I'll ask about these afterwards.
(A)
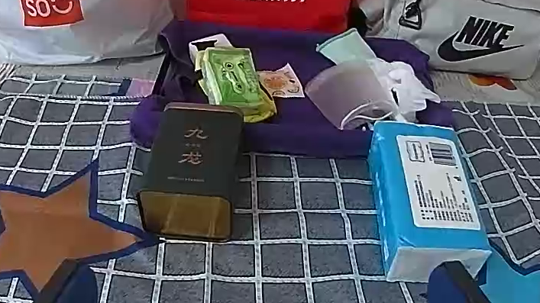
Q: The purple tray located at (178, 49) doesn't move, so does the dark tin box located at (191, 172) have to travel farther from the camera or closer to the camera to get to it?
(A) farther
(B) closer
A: A
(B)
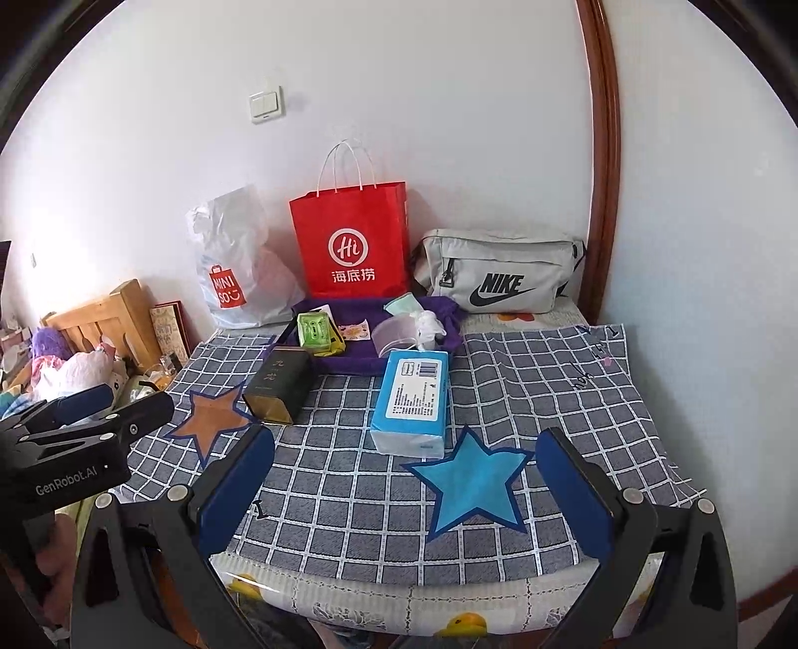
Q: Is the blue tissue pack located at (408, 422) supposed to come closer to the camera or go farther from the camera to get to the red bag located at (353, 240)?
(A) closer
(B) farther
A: B
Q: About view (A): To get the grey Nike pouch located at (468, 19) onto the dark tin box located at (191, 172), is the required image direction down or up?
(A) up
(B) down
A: B
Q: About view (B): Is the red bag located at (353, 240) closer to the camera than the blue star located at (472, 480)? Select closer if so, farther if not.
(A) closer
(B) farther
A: B
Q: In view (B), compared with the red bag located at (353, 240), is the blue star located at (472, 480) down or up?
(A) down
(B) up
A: A
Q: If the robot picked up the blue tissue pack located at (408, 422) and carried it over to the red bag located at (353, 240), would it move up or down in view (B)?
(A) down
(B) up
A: B
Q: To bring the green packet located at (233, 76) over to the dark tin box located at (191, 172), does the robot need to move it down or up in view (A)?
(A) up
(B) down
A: B
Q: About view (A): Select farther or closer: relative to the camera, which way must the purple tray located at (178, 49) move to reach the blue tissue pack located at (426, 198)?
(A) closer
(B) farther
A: A
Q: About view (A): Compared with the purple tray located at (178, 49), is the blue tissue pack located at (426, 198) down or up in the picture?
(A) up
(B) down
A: B
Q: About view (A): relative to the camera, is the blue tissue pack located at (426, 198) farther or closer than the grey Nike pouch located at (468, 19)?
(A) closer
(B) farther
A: A
